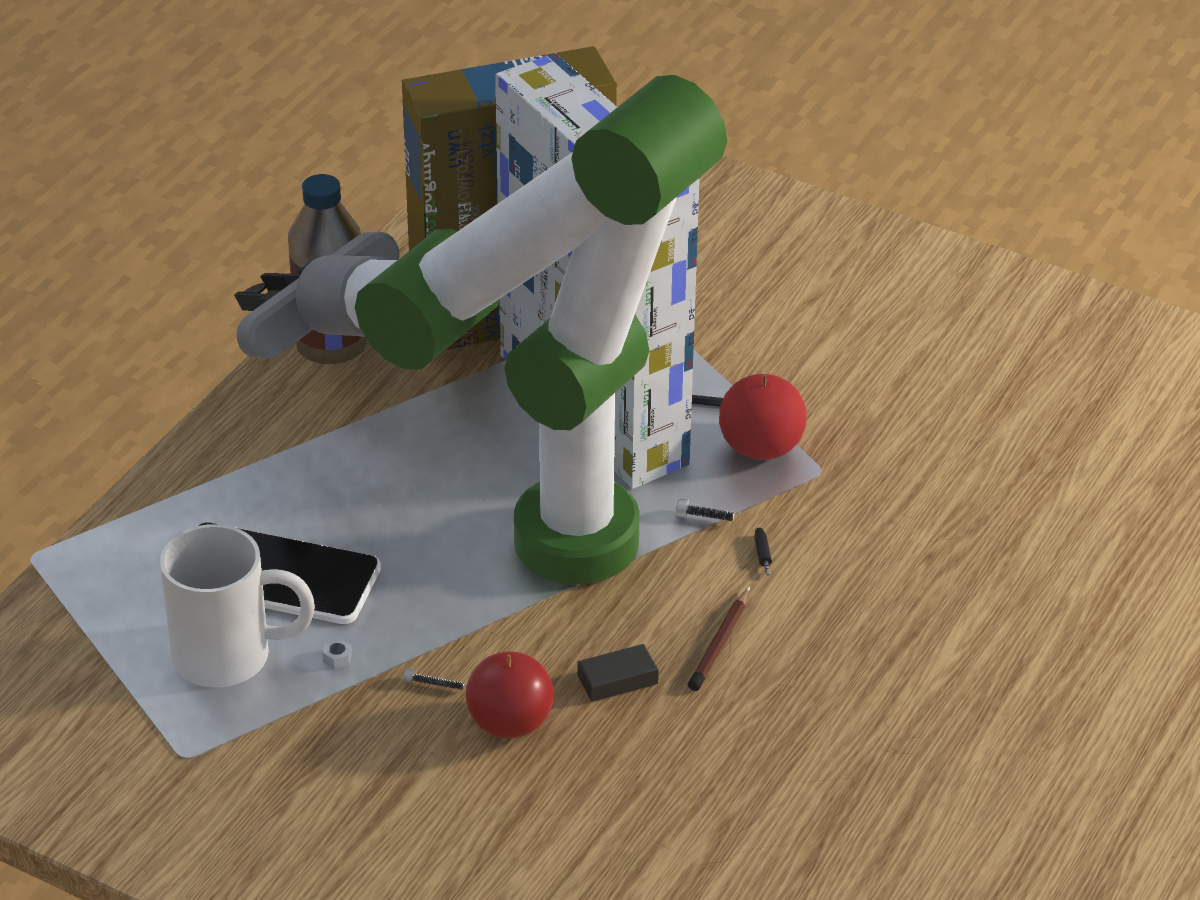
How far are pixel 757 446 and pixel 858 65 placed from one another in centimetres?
196.5

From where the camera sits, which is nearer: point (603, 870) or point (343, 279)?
point (603, 870)

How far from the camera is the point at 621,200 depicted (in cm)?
205.2

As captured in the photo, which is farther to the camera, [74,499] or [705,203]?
[74,499]

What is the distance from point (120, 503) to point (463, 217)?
0.353 m

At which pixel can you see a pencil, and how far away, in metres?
(718,642), 2.261 metres

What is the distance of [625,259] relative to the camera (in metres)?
2.110

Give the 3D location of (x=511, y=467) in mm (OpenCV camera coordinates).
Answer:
(-69, 14, 2418)

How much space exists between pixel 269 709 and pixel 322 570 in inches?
5.55

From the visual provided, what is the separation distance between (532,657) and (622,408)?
25.4cm

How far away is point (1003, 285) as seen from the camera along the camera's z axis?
2.601 meters

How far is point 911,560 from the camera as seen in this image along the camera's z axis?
7.686 ft

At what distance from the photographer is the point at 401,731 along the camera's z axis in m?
2.203

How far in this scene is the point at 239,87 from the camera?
4219 millimetres

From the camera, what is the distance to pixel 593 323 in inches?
85.03

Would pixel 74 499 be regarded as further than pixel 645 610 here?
Yes

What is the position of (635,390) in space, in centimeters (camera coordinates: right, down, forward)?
(2.7, -4.5, 233.4)

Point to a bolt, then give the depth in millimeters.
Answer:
[701,511], 2367 millimeters

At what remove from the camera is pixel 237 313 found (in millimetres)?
3843
